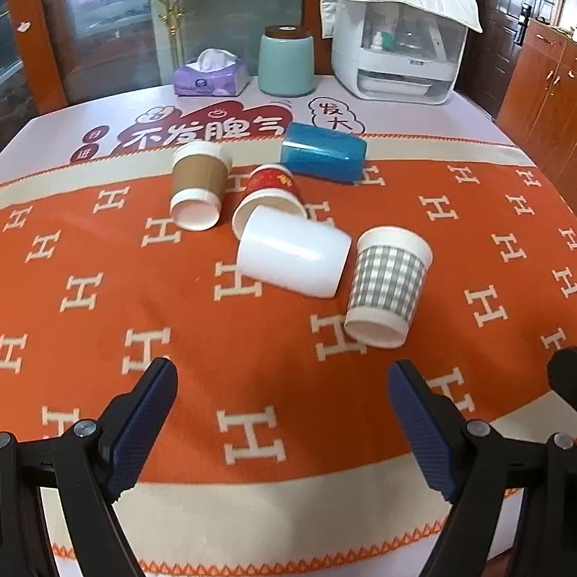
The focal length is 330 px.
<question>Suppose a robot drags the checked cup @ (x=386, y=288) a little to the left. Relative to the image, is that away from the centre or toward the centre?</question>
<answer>toward the centre</answer>
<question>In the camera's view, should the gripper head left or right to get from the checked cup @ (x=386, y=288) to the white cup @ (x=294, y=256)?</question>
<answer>left</answer>
